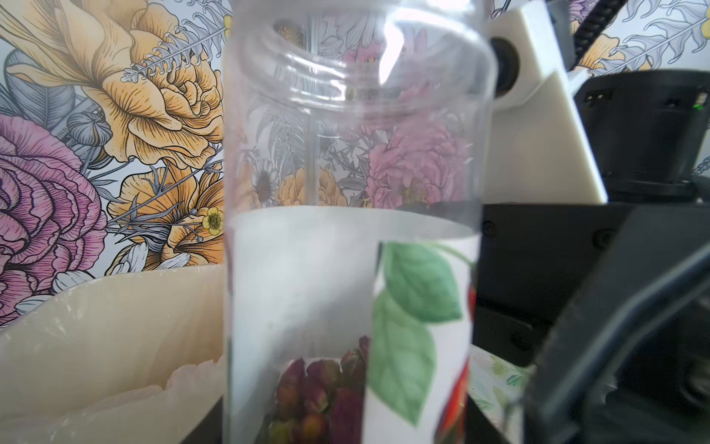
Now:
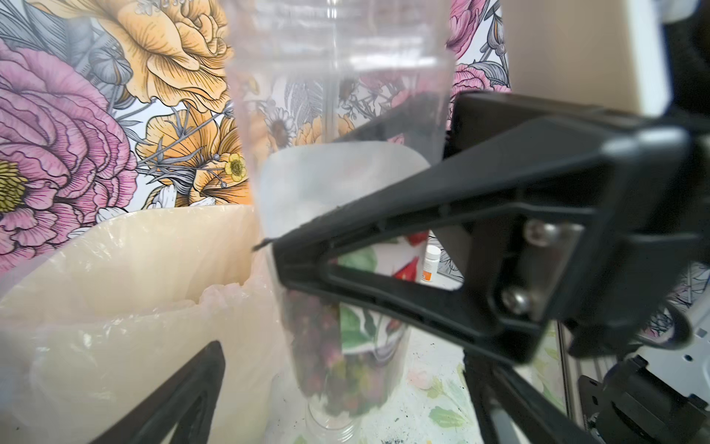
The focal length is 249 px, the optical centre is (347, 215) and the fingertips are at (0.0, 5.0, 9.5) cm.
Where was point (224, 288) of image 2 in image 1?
[196, 369]
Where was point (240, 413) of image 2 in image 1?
out of view
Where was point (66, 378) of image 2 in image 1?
out of view
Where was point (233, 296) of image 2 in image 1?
[206, 378]
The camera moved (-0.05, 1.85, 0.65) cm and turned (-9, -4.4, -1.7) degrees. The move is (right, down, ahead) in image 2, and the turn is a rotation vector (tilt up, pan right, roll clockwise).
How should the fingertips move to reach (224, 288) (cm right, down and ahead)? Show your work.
Same point in image 1: (196, 369)
Lens distortion: small, but non-square pixels can throw off triangulation
Depth by eye ~ 21.4 cm
Right of the camera ~ -10.5 cm
Down from the camera ~ 5.9 cm
Offset = (right, down, depth) - fingertips = (-10.5, 5.9, 21.4) - (0.0, 5.0, 9.5) = (-10.5, 0.9, 11.9) cm
Is that point where the fingertips would close? no
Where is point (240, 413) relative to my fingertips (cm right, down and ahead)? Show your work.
Same point in image 1: out of view, so can't triangulate
Depth by eye ~ 27.5 cm
Right of the camera ~ -11.8 cm
Down from the camera ~ 20.6 cm
Offset = (right, down, depth) - fingertips = (-11.8, 20.6, 27.5) - (0.0, 5.0, 9.5) = (-11.8, 15.6, 18.0) cm
Is that point where the fingertips would close? no
